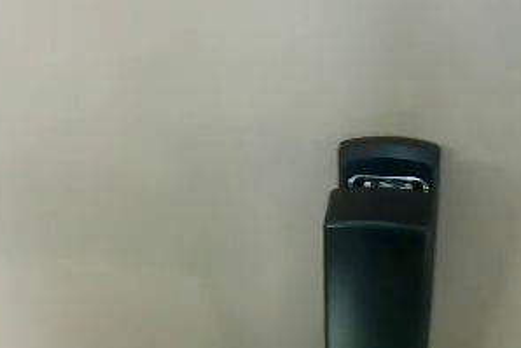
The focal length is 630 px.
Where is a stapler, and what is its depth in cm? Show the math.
Pixel: (378, 324)
Endpoints: (323, 312), (428, 319)
Size in pixels = √((428 − 323)² + (319 − 312)²) = 105 px
Actual size ≈ 2.8 cm
Depth = focal length × actual size / size in pixels = 630 × 2.8 / 105 = 16.8 cm
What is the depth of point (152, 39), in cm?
20.4
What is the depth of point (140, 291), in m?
0.24
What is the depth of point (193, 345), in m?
0.24
